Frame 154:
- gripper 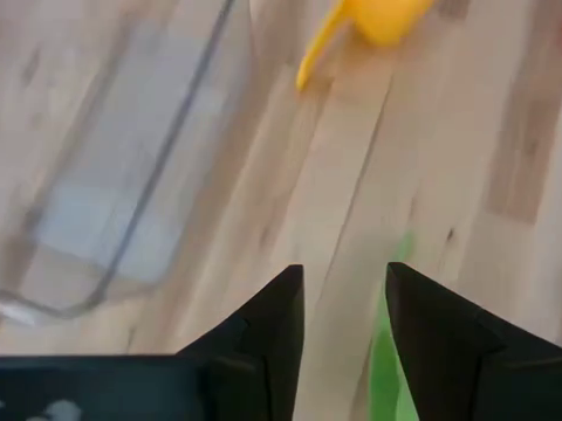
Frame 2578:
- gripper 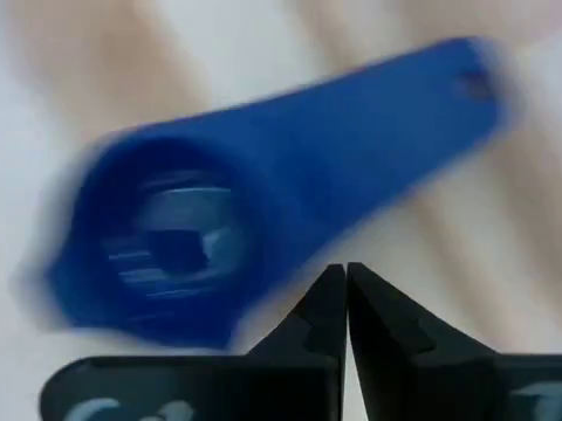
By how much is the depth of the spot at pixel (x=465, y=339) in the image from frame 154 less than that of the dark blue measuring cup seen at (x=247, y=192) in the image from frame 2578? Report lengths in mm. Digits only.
44
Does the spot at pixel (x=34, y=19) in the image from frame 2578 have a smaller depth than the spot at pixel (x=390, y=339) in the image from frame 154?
yes
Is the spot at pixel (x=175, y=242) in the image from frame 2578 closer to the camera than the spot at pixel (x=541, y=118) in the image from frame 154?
yes
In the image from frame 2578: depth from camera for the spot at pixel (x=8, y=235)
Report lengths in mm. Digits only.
112
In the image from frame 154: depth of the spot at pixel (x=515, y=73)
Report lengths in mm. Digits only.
288
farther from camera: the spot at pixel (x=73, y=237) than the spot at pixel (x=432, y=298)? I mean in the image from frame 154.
yes
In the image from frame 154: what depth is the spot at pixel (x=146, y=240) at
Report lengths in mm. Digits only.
297
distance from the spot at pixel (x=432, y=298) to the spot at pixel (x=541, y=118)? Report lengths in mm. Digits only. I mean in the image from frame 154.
277
